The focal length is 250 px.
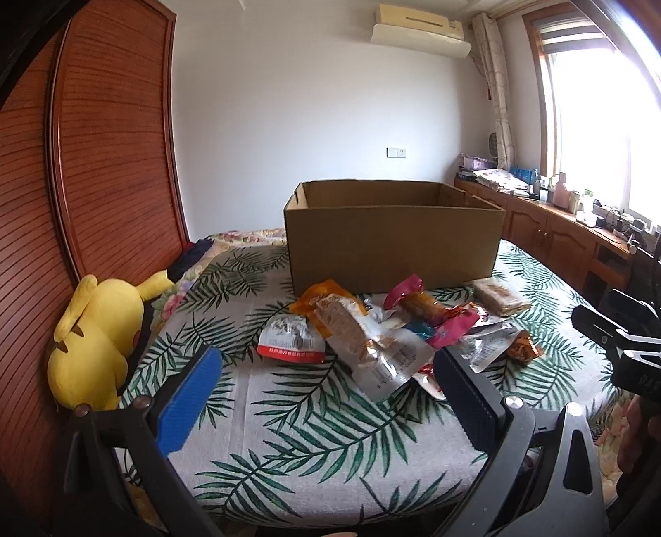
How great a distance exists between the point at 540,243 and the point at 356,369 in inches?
61.74

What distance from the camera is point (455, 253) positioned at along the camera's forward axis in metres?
0.317

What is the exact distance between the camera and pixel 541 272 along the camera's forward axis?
0.371m

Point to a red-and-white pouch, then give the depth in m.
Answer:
[291, 339], 0.246 m

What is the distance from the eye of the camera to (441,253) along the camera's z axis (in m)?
0.315

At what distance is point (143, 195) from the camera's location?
795 millimetres

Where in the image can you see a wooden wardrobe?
[103, 145]

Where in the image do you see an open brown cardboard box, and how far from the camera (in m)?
(393, 244), 0.307 m

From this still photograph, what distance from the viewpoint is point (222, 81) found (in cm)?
151.1

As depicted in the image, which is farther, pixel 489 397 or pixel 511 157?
pixel 511 157

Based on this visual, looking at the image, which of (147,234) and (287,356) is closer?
(287,356)

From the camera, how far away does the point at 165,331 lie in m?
0.276

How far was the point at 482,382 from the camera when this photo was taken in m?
0.071

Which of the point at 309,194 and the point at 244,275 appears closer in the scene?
the point at 244,275

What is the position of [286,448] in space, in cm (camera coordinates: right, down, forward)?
(-3.2, 13.2, 15.8)

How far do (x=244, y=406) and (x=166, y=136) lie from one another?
49.33 inches

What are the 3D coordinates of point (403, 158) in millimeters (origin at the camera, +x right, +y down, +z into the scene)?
(648, -993, 1957)

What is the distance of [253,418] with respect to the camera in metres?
0.182

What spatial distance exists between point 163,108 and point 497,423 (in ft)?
4.573

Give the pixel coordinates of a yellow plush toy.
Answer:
(95,335)

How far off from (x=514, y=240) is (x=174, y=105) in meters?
2.887
